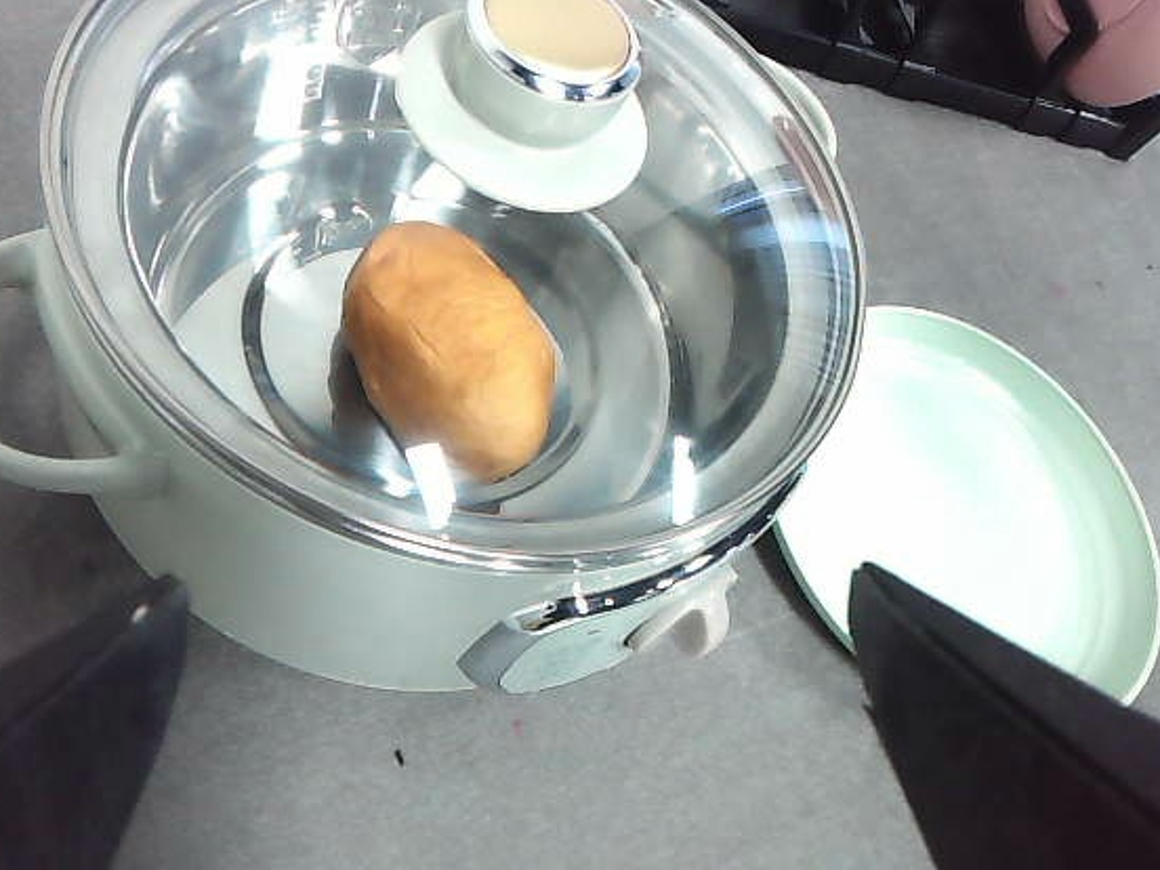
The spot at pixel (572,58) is 0.20 m above the tabletop.
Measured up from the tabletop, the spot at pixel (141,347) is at 0.14 m.
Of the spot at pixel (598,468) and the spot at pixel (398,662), the spot at pixel (598,468) is lower.
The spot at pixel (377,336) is 0.09 m above the tabletop.
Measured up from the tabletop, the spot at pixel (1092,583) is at 0.00 m.
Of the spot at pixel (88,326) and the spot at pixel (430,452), the spot at pixel (430,452) is lower.
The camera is 0.35 m above the tabletop.
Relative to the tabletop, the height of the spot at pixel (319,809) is 0.00 m.
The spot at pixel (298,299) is 0.04 m above the tabletop.
